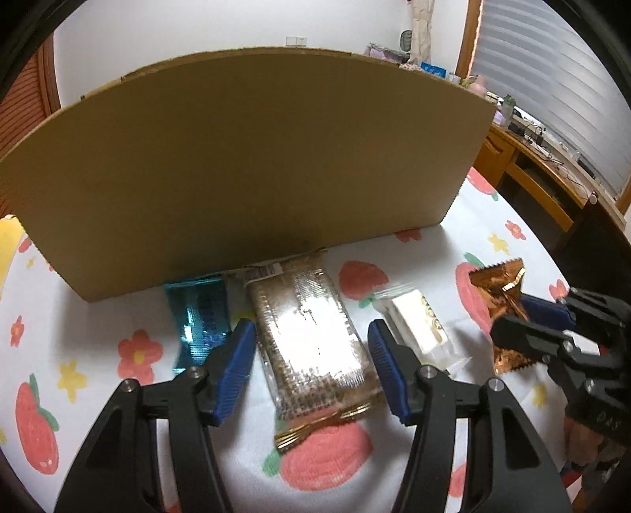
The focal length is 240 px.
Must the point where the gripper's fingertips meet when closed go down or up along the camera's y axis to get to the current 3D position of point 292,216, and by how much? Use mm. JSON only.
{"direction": "up", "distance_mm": 60}

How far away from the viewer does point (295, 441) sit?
3.62 inches

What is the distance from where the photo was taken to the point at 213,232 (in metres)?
0.121

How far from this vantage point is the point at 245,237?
5.23 inches

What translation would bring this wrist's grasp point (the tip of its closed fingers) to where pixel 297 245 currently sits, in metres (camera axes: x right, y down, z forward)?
(-0.010, -0.046, 0.026)

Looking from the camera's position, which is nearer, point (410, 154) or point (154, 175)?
point (154, 175)

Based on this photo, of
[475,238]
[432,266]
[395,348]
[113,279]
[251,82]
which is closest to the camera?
[251,82]

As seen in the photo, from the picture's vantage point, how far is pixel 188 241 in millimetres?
118

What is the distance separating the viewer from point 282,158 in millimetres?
100

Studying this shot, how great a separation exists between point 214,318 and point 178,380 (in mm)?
56

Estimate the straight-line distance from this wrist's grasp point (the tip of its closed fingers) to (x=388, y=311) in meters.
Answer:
0.047

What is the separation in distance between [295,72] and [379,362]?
12.0 cm

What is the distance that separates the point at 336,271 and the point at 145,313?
0.130 m

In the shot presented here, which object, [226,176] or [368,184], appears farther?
[368,184]

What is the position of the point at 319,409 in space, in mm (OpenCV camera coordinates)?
(3, 66, 94)

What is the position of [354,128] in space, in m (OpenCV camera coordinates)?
(0.019, -0.061, 0.098)

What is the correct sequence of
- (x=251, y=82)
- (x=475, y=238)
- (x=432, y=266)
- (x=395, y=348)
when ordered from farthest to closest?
(x=475, y=238)
(x=432, y=266)
(x=395, y=348)
(x=251, y=82)

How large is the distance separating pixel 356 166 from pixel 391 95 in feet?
0.140

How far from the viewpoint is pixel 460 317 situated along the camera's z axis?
14.5cm

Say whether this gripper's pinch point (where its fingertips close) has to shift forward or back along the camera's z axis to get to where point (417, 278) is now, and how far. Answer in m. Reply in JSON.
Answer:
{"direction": "forward", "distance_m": 0.034}

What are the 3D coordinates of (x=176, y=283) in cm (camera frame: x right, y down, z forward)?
(-8.3, 1.3, 12.9)

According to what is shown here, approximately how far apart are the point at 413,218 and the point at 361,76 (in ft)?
0.412

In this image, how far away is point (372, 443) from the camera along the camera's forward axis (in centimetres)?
9.4

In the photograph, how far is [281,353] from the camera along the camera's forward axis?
0.340 feet

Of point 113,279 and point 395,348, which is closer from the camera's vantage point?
point 395,348

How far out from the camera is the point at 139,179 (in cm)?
7.8

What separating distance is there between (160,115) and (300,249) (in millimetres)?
119
